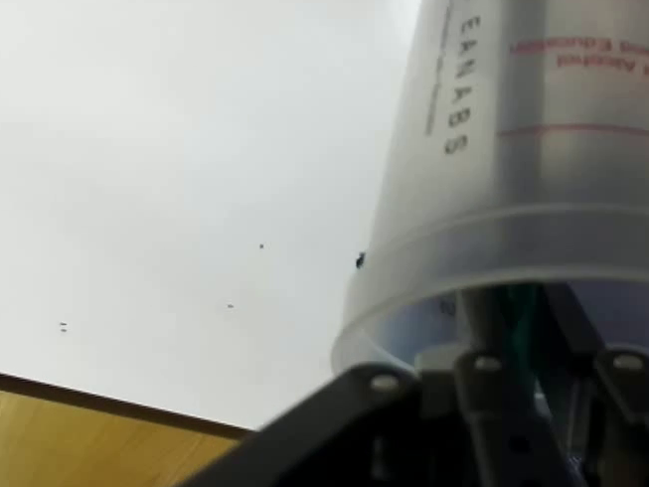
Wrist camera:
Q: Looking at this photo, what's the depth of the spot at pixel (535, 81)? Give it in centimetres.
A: 13.7 centimetres
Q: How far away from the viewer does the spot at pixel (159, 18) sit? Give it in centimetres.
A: 23.2 centimetres
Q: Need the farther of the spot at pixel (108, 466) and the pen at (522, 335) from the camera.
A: the spot at pixel (108, 466)
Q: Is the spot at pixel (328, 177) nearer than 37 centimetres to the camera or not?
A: yes
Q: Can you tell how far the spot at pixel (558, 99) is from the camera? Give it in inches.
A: 5.2 inches
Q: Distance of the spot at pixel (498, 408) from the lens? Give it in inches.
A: 4.2 inches
